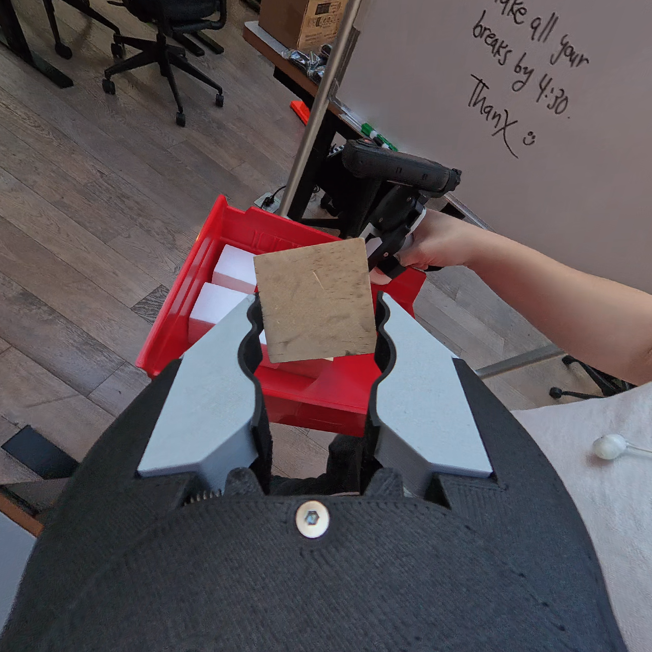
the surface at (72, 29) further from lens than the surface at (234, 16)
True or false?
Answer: False.
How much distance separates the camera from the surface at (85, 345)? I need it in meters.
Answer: 1.04
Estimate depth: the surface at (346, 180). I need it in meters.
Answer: 1.24
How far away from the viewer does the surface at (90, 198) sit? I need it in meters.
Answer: 1.29
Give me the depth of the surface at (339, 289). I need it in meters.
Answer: 0.13
